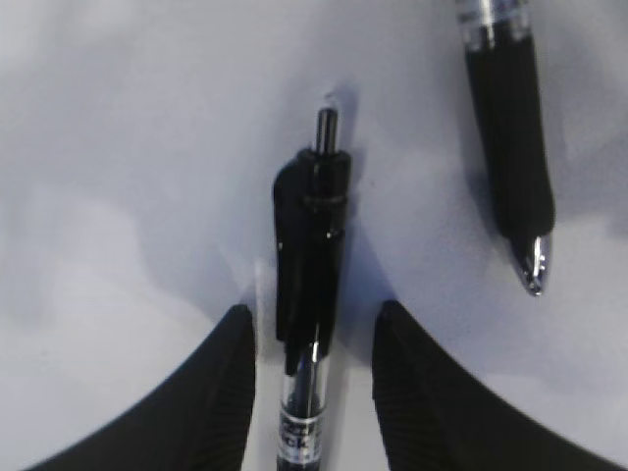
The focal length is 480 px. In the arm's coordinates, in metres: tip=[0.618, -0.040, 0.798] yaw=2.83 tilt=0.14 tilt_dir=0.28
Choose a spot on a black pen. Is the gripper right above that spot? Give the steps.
Black pen: pixel (312, 295)
Spot straight below the gripper: (311, 317)
Error right in the picture ≈ 0.001 m
Error up in the picture ≈ 0.013 m
Picture right, in the arm's axes = (cos(yaw), sin(yaw)) = (cos(2.83), sin(2.83)) = (-0.952, 0.307)
Picture up, in the arm's axes = (-sin(yaw), cos(yaw)) = (-0.307, -0.952)
Move = error right × picture right + error up × picture up = 0.001 × (-0.952, 0.307) + 0.013 × (-0.307, -0.952) = (-0.005, -0.012) m
Target = tip + move = (0.618, -0.040) + (-0.005, -0.012) = (0.613, -0.052) m
Distance to move = √((-0.005)² + (-0.012)²) = 0.013 m
Lined up (within 0.02 m)? 0.013 < 0.02, so yes
